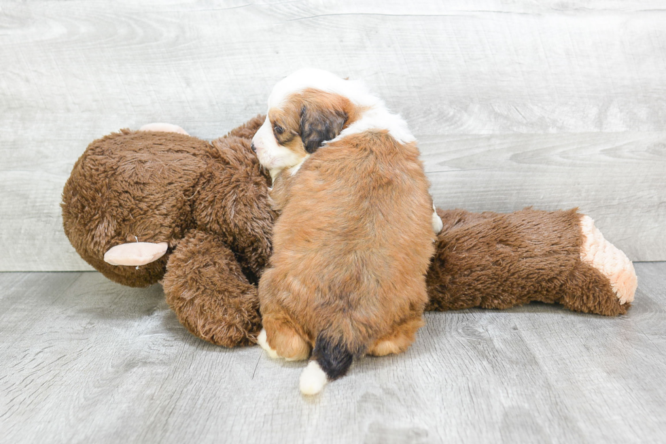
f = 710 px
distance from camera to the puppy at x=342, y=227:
562 mm.
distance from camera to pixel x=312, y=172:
587 mm.
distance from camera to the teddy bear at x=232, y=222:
635 mm.
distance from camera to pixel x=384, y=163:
582 mm.
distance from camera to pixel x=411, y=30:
726 mm.
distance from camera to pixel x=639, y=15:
731 mm.
